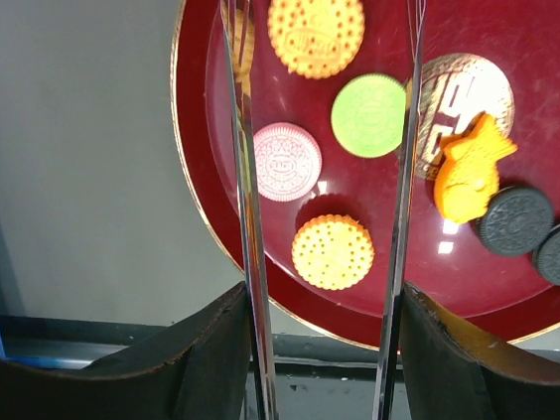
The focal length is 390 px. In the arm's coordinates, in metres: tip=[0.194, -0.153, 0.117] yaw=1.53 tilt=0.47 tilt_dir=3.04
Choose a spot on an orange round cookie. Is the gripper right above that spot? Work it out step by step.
Orange round cookie: pixel (315, 35)
Where the gripper would land: (321, 218)
Offset right in the picture ≈ -0.002 m
Offset up in the picture ≈ 0.095 m
Picture right, in the arm's axes = (cos(yaw), sin(yaw)) = (cos(1.53), sin(1.53)) = (0.041, 0.999)
Picture up, in the arm's axes = (-sin(yaw), cos(yaw)) = (-0.999, 0.041)
Move = offset right * picture right + offset up * picture up = -0.002 * (0.041, 0.999) + 0.095 * (-0.999, 0.041) = (-0.095, 0.002) m
New position = tip + move = (0.194, -0.153) + (-0.095, 0.002) = (0.099, -0.151) m
Distance to move = sqrt((-0.095)^2 + 0.002^2) = 0.095 m
Lined up (within 0.02 m)? 0.095 >= 0.02, so no
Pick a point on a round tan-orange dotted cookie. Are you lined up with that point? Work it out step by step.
Round tan-orange dotted cookie: pixel (333, 248)
Where the gripper would land: (321, 218)
Offset right in the picture ≈ 0.007 m
Offset up in the picture ≈ -0.018 m
Picture right, in the arm's axes = (cos(yaw), sin(yaw)) = (cos(1.53), sin(1.53)) = (0.041, 0.999)
Picture up, in the arm's axes = (-sin(yaw), cos(yaw)) = (-0.999, 0.041)
Move = offset right * picture right + offset up * picture up = 0.007 * (0.041, 0.999) + (-0.018) * (-0.999, 0.041) = (0.018, 0.006) m
New position = tip + move = (0.194, -0.153) + (0.018, 0.006) = (0.212, -0.147) m
Distance to move = sqrt(0.018^2 + 0.006^2) = 0.019 m
Lined up (within 0.02 m)? 0.019 < 0.02, so yes
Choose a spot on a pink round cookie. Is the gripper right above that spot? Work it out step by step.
Pink round cookie: pixel (287, 151)
Where the gripper would land: (321, 218)
Offset right in the picture ≈ -0.019 m
Offset up in the picture ≈ 0.036 m
Picture right, in the arm's axes = (cos(yaw), sin(yaw)) = (cos(1.53), sin(1.53)) = (0.041, 0.999)
Picture up, in the arm's axes = (-sin(yaw), cos(yaw)) = (-0.999, 0.041)
Move = offset right * picture right + offset up * picture up = -0.019 * (0.041, 0.999) + 0.036 * (-0.999, 0.041) = (-0.037, -0.018) m
New position = tip + move = (0.194, -0.153) + (-0.037, -0.018) = (0.157, -0.171) m
Distance to move = sqrt((-0.037)^2 + (-0.018)^2) = 0.041 m
Lined up (within 0.02 m)? 0.041 >= 0.02, so no
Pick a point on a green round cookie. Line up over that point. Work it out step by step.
Green round cookie: pixel (368, 108)
Where the gripper would land: (321, 218)
Offset right in the picture ≈ 0.027 m
Offset up in the picture ≈ 0.059 m
Picture right, in the arm's axes = (cos(yaw), sin(yaw)) = (cos(1.53), sin(1.53)) = (0.041, 0.999)
Picture up, in the arm's axes = (-sin(yaw), cos(yaw)) = (-0.999, 0.041)
Move = offset right * picture right + offset up * picture up = 0.027 * (0.041, 0.999) + 0.059 * (-0.999, 0.041) = (-0.058, 0.029) m
New position = tip + move = (0.194, -0.153) + (-0.058, 0.029) = (0.136, -0.124) m
Distance to move = sqrt((-0.058)^2 + 0.029^2) = 0.065 m
Lined up already (within 0.02 m)? 0.065 >= 0.02, so no
